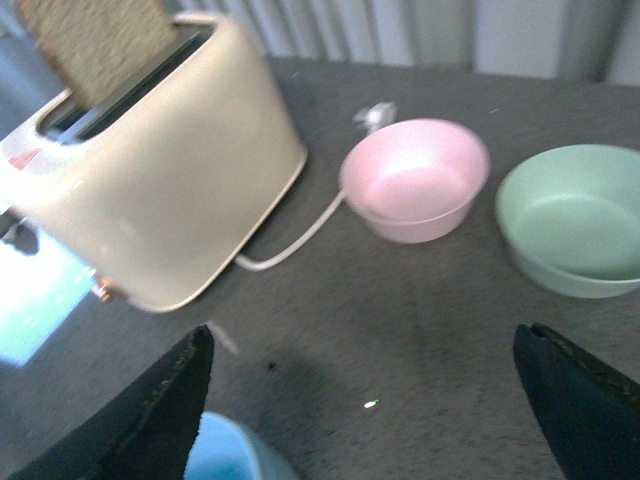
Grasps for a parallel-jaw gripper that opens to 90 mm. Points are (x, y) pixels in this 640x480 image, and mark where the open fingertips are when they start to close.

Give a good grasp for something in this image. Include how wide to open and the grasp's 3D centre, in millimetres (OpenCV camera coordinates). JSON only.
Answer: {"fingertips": [[381, 262], [419, 216]], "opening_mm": 54, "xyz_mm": [66, -5, 327]}

